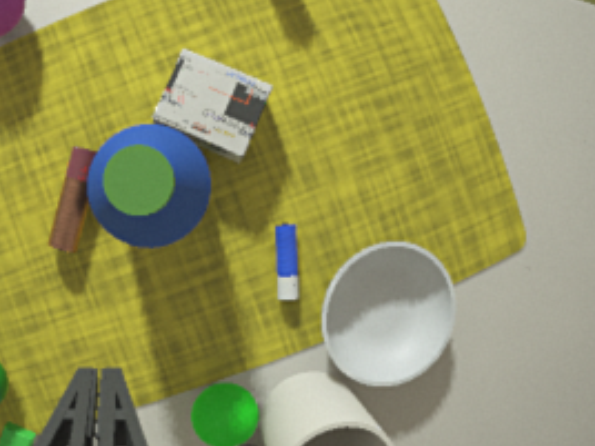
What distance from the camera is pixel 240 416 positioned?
322 millimetres

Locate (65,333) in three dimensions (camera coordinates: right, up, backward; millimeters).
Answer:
(-160, -80, -341)

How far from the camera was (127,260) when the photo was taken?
34.8 cm

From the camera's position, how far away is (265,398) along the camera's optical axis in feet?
1.21

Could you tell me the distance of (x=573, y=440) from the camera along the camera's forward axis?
42.2 cm

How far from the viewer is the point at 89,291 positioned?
34.4cm

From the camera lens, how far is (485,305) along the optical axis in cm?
39.9

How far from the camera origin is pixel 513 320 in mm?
404

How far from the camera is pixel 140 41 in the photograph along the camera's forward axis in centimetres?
34.8

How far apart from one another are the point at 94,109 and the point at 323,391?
9.66 inches

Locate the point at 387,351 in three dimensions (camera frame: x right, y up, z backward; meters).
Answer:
(0.068, -0.091, -0.376)
